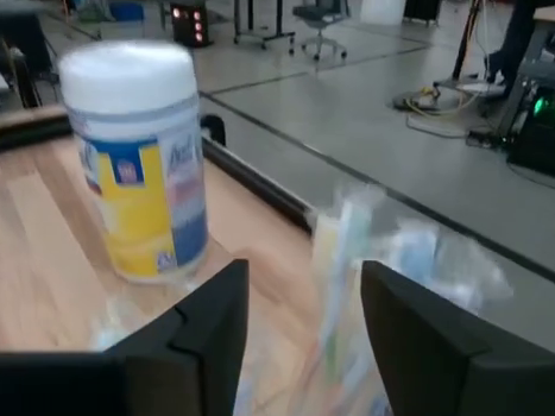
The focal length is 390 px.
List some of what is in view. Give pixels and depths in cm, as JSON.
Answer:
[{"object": "wrapped brush heads", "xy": [338, 272], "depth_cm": 18.5}]

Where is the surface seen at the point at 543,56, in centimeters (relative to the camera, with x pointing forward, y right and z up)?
(266.5, 181.3, 103.3)

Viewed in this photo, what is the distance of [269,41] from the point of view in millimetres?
5110

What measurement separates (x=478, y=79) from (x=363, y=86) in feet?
3.308

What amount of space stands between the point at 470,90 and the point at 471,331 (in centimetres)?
373.7

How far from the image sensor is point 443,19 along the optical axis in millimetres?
6007

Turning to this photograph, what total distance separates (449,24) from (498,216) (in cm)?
491.0

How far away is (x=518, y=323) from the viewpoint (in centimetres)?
148.1

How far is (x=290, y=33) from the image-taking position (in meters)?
5.111

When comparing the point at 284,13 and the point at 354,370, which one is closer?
the point at 354,370

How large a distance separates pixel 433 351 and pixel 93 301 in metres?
0.372

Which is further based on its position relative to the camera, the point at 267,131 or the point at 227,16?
the point at 227,16

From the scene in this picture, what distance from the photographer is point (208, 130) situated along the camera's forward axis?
675mm

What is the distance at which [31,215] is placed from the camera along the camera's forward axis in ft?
1.574

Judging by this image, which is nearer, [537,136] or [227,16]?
[537,136]

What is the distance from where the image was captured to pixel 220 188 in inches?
21.66

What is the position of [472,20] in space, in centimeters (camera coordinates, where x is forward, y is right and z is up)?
(324.7, 162.2, 156.0)

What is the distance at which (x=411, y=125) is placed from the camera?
10.044ft
